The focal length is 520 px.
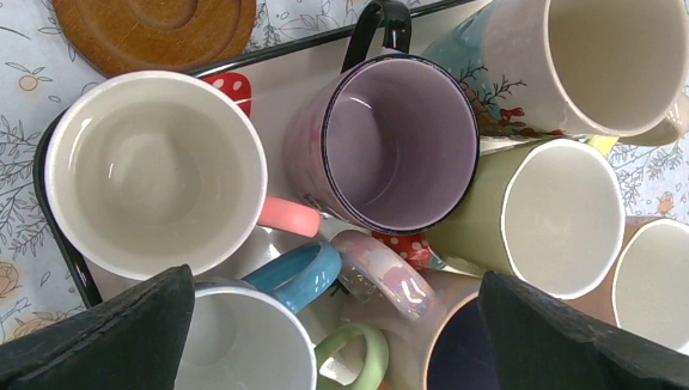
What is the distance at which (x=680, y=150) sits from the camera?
1.516 feet

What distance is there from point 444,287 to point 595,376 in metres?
0.168

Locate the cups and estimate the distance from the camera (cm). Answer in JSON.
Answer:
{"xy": [153, 169], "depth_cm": 29.1}

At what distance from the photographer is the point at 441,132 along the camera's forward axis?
0.293m

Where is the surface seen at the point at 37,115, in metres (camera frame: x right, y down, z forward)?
(-0.166, -0.043, 0.279)

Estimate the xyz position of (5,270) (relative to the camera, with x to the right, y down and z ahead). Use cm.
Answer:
(-18.2, 4.1, 27.3)

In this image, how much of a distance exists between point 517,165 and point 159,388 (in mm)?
196

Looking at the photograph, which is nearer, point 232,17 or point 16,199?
point 16,199

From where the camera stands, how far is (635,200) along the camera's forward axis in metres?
0.442

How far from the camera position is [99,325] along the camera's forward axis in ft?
0.315

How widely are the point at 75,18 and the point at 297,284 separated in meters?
0.186

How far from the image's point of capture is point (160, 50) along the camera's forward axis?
294mm

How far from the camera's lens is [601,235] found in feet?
0.915

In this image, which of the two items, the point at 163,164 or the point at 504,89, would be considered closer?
the point at 504,89

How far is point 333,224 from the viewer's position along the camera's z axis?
340 millimetres

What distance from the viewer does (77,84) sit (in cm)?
28.6

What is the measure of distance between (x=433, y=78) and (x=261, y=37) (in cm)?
11.7

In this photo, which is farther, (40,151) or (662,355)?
(40,151)
